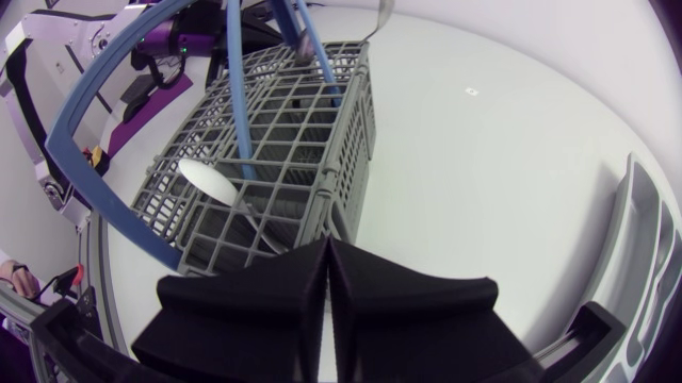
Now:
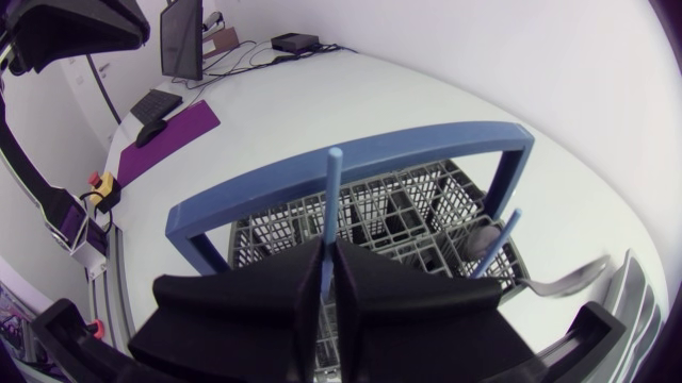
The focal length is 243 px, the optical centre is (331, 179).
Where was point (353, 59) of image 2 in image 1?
[320, 11]
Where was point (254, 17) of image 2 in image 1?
out of view
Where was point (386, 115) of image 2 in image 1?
hidden
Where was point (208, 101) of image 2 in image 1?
[186, 72]
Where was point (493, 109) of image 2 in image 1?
[458, 33]
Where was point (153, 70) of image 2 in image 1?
hidden
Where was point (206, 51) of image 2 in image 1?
hidden
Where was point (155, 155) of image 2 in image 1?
[138, 125]
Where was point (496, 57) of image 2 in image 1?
out of view
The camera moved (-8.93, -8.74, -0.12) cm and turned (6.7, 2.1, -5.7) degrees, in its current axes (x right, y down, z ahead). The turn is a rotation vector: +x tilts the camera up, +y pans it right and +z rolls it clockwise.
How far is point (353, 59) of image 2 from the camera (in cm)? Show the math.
In image 1: (320, 11)
Lens distortion: too large to triangulate
Estimated depth ≈ 78.0 cm
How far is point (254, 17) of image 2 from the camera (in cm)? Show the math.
In image 1: out of view, so can't triangulate
Estimated depth ≈ 132.2 cm
